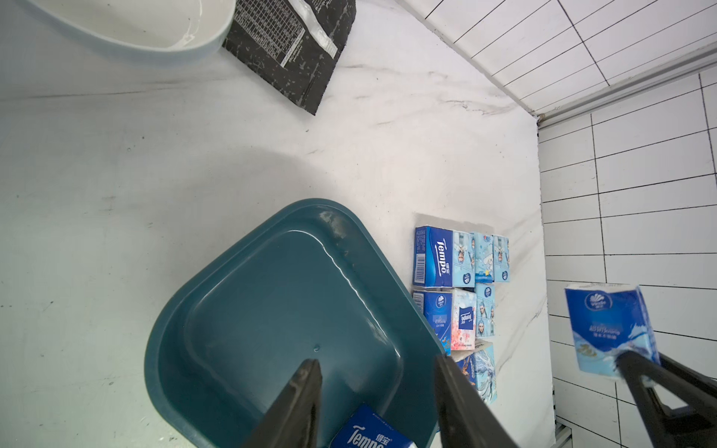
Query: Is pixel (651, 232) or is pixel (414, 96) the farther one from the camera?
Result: pixel (651, 232)
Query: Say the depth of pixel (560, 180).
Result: 63.1 cm
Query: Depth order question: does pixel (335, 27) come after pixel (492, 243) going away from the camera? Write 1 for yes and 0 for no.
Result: 0
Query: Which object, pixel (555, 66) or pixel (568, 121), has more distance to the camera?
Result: pixel (568, 121)
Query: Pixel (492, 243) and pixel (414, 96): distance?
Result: 25.2 cm
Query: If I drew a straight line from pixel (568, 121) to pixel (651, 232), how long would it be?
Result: 29.5 cm
